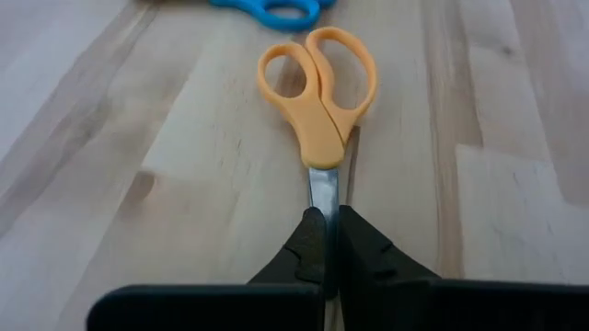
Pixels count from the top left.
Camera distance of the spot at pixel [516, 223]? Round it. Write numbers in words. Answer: ten centimetres
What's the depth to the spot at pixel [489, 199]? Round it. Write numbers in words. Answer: ten centimetres
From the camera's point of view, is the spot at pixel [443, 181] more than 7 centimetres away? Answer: yes
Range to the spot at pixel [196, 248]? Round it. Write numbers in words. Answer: nine centimetres
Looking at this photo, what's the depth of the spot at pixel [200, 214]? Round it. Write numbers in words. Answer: ten centimetres
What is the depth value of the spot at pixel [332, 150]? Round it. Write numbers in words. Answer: ten centimetres
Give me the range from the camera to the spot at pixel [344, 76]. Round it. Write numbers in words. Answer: thirteen centimetres
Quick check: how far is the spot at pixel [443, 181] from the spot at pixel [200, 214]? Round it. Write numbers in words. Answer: eight centimetres
